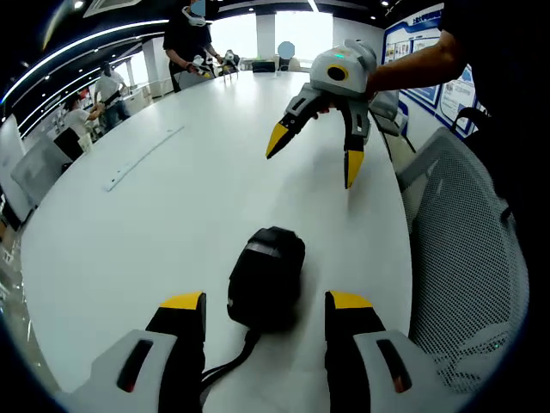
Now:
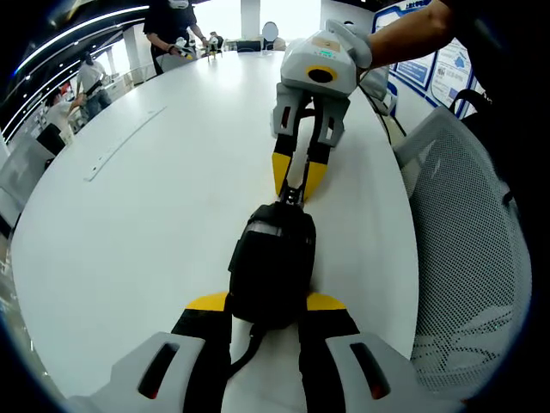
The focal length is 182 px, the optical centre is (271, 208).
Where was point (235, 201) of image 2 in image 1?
[244, 218]
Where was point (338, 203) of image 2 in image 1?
[338, 223]
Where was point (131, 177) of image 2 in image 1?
[150, 190]
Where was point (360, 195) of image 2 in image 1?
[360, 216]
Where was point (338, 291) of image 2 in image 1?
hidden
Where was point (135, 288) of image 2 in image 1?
[148, 288]
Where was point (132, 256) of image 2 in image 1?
[148, 260]
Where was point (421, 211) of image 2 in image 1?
[421, 230]
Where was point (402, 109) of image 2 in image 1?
[413, 128]
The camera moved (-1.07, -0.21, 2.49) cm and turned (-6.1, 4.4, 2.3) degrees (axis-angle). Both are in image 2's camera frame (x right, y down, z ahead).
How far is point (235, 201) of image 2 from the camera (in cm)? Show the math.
Same point in image 1: (244, 218)
Lens distortion: small
Without the rotation = (244, 218) rotated by (6.1, -4.4, -2.3) degrees = (230, 200)
Shift in x = 230 − 235 = -5 px, too small to triangulate
Estimated depth ≈ 22.1 cm
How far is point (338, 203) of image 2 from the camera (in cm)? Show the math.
Same point in image 1: (338, 223)
Lens distortion: small
Without the rotation = (338, 223) rotated by (6.1, -4.4, -2.3) degrees = (323, 201)
Shift in x = 323 − 338 = -15 px
Pixels from centre = 323 − 271 = 52 px
Depth = (focal length × move right − pixels from centre × move ahead) / shift = (182 × (-1.07) − 52 × 2.49) / (-15) = (-194.74 − 129.48) / (-15) = -324.22 / (-15) = 21.6 cm
